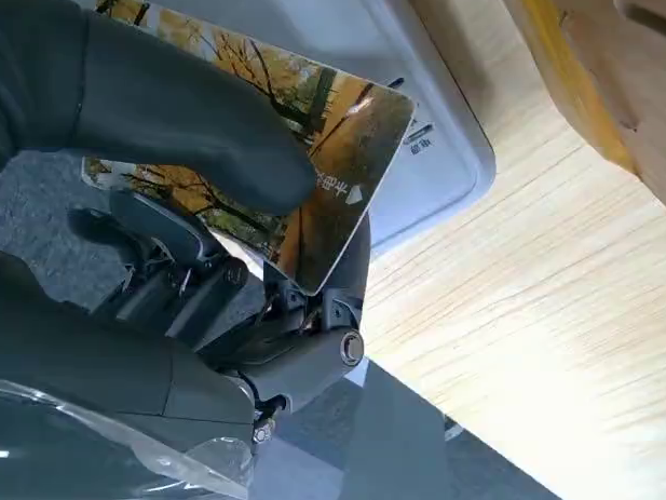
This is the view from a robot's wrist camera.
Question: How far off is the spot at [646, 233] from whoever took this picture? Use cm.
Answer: approximately 17.6 cm

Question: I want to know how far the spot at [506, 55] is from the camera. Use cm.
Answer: approximately 13.7 cm

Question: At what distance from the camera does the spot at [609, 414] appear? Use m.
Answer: approximately 0.247 m

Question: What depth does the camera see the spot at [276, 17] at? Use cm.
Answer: approximately 11.2 cm

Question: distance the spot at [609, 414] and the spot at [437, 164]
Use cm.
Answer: approximately 19.4 cm

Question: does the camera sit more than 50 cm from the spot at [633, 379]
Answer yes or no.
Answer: no

